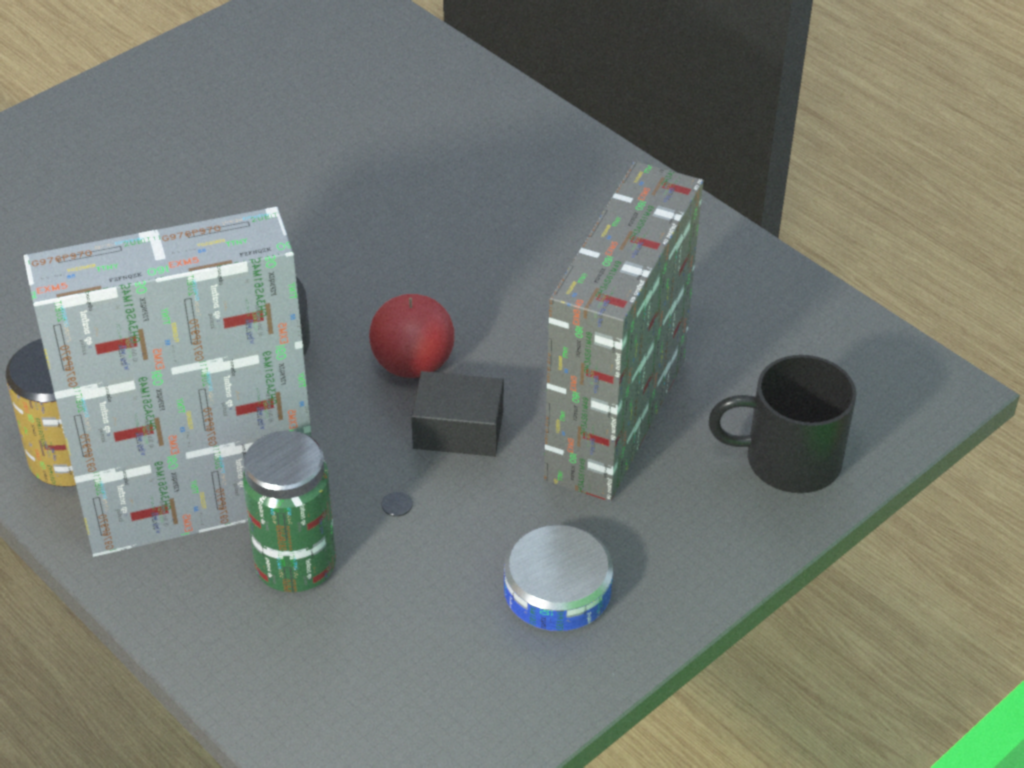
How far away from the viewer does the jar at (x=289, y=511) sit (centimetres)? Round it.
142 cm
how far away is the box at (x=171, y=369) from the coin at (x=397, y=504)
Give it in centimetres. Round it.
25 cm
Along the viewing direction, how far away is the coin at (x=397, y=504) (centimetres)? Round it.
156 cm
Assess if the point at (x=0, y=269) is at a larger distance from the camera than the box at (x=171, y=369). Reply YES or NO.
YES
